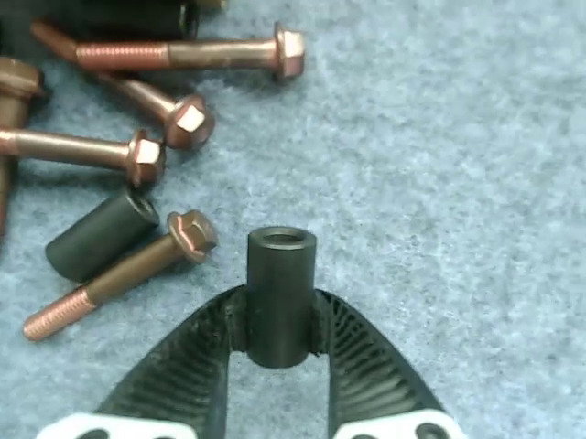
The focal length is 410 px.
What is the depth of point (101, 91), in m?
0.151
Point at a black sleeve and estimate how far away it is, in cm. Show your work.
Position in the image: (281, 275)
Opposite edges: (248, 296), (314, 297)
Apparent span = sqrt((314 - 248)^2 + (297 - 296)^2) = 66 px
Physical span: about 1.8 cm
Depth = focal length * physical span / apparent span = 410 * 1.8 / 66 = 11.2 cm
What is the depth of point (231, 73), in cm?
15.2
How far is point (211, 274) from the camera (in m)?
0.151
